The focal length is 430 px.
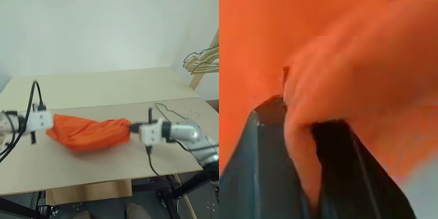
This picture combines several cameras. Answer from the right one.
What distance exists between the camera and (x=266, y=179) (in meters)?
0.064

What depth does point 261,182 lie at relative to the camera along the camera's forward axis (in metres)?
0.063

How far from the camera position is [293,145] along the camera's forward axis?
2.74 inches

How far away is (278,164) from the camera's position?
0.066 metres

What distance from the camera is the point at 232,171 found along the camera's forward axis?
66 mm

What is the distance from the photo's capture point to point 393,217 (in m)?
0.066

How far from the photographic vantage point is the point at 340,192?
0.065m

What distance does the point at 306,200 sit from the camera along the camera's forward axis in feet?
0.214
